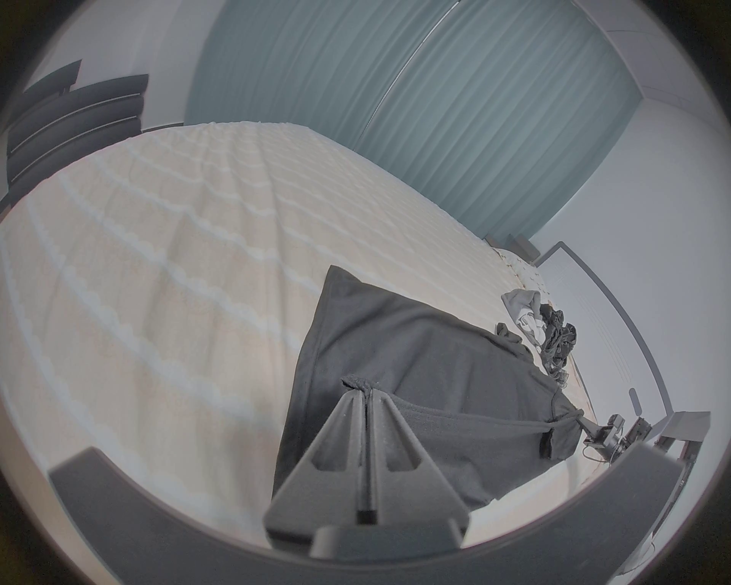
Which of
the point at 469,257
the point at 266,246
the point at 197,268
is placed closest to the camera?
the point at 197,268

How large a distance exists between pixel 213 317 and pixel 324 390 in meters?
0.119

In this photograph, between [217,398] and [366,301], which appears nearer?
[217,398]

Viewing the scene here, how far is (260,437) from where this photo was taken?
0.114 meters

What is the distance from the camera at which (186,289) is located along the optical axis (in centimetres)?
14.7

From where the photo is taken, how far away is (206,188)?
235 millimetres

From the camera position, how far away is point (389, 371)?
0.665 feet

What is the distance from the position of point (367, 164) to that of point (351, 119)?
23.13 inches

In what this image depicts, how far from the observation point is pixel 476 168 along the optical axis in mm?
1242

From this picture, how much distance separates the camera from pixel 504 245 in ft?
5.509

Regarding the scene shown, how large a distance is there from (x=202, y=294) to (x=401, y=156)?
5.146ft

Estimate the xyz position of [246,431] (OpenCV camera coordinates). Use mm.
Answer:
(-85, 101, 111)

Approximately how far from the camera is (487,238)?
1650mm

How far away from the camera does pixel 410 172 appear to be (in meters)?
1.344

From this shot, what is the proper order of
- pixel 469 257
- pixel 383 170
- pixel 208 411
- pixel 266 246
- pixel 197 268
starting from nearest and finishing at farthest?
pixel 208 411 < pixel 197 268 < pixel 266 246 < pixel 469 257 < pixel 383 170

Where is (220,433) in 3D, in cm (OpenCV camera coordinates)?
(-10.1, 9.9, 10.1)

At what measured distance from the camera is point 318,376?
16.5 cm

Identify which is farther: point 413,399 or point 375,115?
point 375,115

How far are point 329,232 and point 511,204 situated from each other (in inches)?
72.53

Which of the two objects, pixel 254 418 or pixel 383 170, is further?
pixel 383 170

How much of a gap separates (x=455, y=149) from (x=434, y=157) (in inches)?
6.87

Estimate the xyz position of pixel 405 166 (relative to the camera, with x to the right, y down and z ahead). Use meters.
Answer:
(0.312, -0.954, 1.319)

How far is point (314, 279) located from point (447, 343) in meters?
0.218
